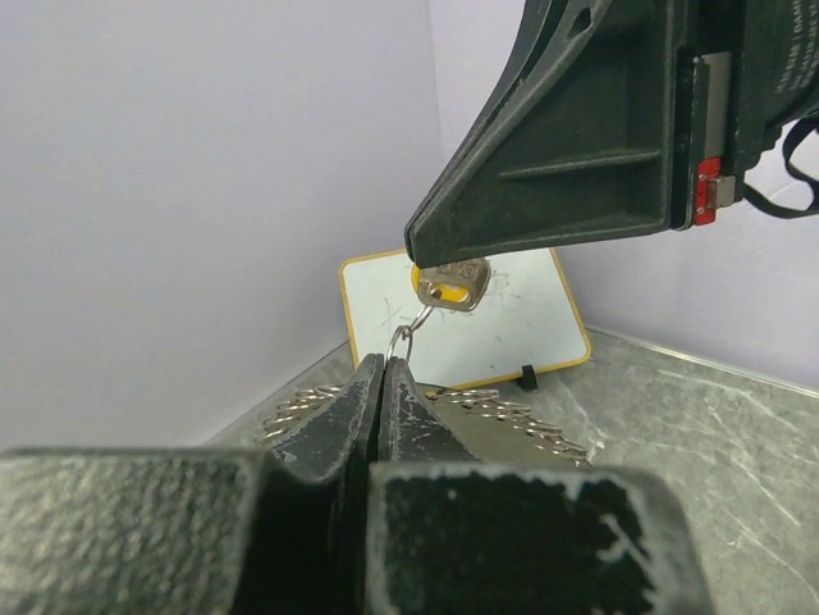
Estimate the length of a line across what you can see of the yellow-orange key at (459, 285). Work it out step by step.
Actual size ≈ 2.5 cm
Opposite edges: (416, 292), (488, 282)
Size in the image = √((488 − 416)² + (292 − 282)²) = 73 px
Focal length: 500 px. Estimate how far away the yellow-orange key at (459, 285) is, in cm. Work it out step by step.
Depth = focal length × actual size ÷ size in the image = 500 × 2.5 ÷ 73 = 17.1 cm
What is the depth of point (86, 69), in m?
0.452
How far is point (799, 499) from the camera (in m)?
0.461
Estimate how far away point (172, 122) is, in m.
0.520
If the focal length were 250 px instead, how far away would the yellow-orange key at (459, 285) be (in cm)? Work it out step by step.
Depth = focal length × actual size ÷ size in the image = 250 × 2.5 ÷ 73 = 8.6 cm
